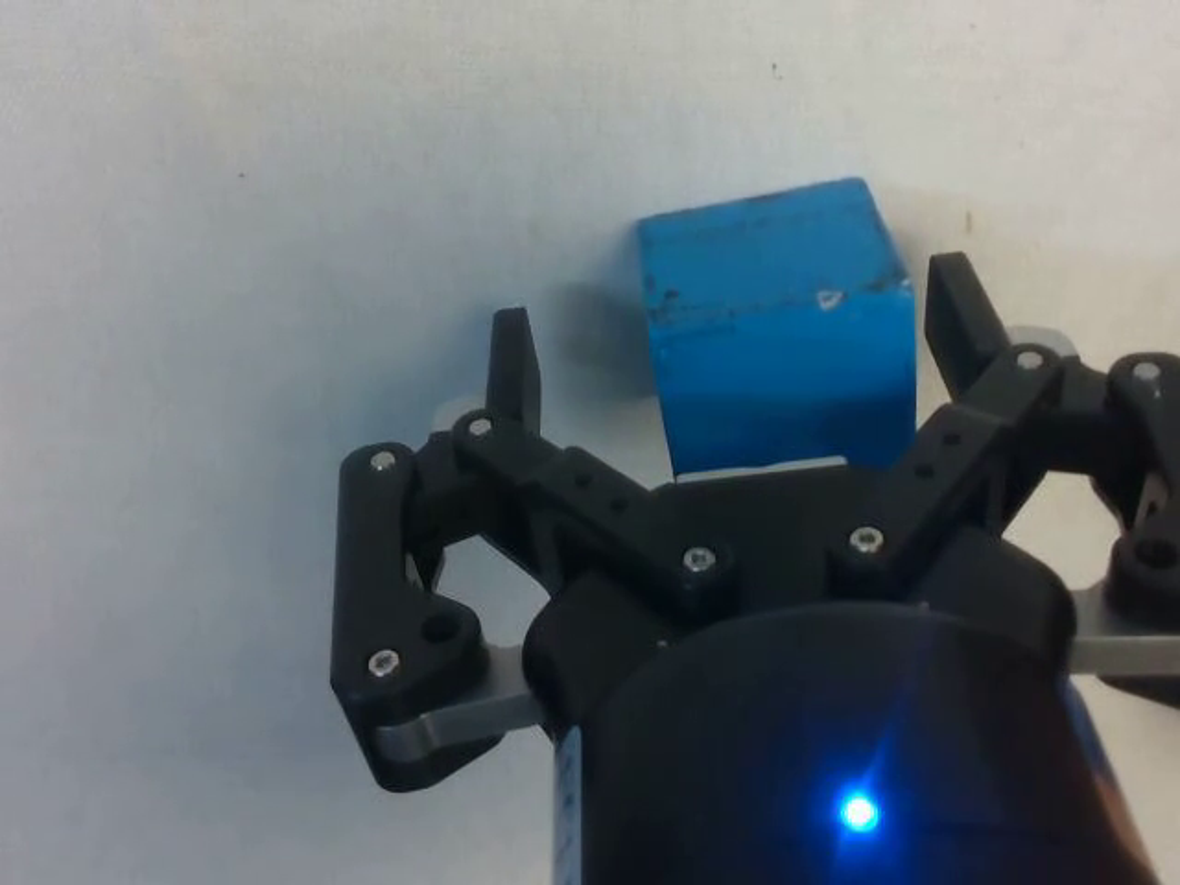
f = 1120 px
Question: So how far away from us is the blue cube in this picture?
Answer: 0.209 metres

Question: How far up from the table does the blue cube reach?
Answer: 0.051 metres

